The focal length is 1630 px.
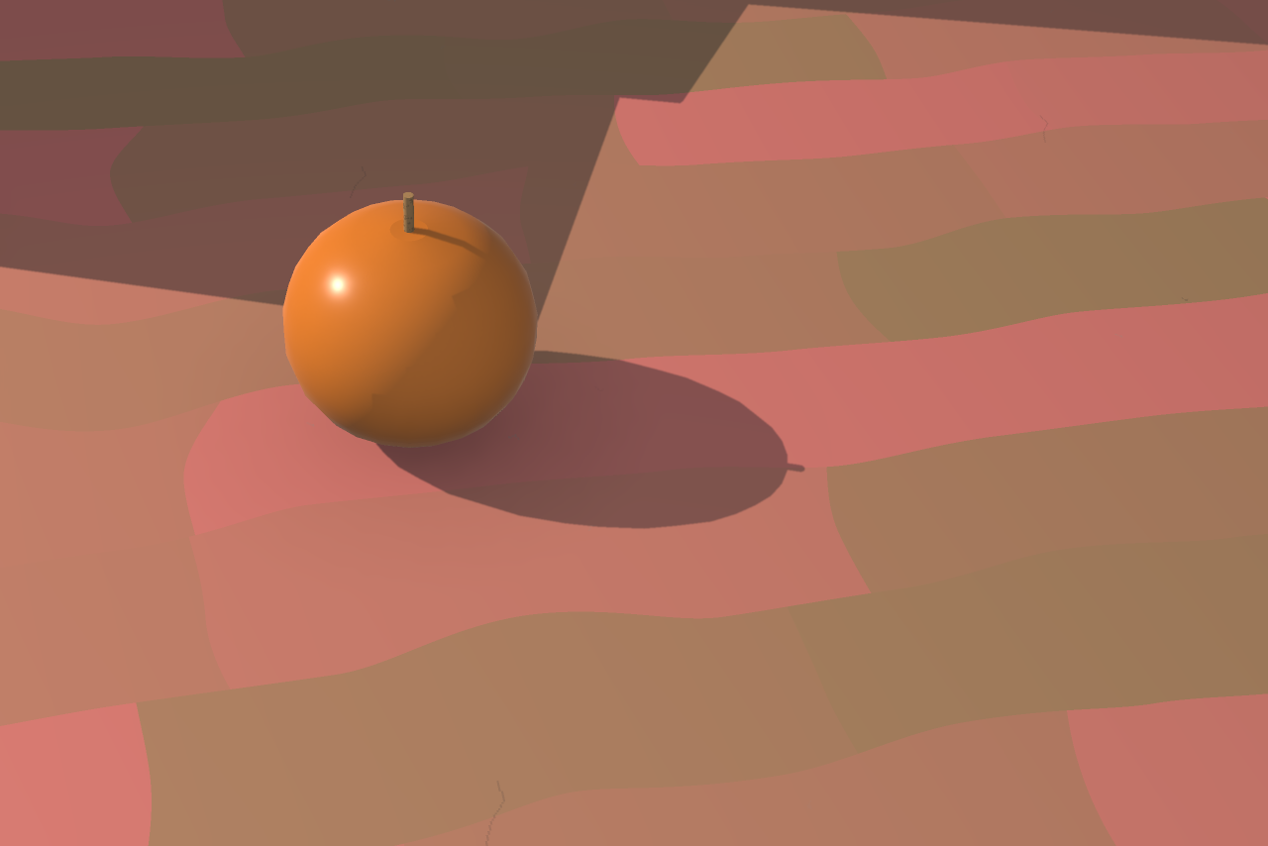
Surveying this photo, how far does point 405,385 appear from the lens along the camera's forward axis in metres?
0.386

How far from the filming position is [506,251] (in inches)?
15.96

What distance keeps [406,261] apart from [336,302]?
0.063ft

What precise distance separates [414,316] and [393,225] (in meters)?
0.027

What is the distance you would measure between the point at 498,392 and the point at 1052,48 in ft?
1.004

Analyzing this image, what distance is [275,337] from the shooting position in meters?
0.451

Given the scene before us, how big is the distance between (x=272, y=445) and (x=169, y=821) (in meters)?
0.113

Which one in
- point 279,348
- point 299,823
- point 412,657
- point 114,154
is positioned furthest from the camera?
point 114,154

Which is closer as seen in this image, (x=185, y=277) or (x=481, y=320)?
(x=481, y=320)

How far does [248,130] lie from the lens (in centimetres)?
52.4

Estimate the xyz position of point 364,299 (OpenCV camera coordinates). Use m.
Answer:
(-0.063, -0.029, 0.383)

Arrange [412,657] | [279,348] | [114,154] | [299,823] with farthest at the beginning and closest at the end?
[114,154], [279,348], [412,657], [299,823]

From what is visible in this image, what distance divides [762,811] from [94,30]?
1.224ft

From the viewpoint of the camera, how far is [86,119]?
1.713 ft

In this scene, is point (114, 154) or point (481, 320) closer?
point (481, 320)

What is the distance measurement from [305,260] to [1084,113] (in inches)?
11.86

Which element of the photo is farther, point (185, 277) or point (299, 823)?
point (185, 277)

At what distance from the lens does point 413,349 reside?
0.383m

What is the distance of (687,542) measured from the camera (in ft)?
1.329

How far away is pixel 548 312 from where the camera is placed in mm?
468

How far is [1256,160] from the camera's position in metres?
0.556

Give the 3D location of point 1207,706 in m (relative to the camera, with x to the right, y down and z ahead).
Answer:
(0.133, 0.066, 0.379)

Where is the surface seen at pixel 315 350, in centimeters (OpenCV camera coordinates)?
(-7.6, -1.7, 39.0)
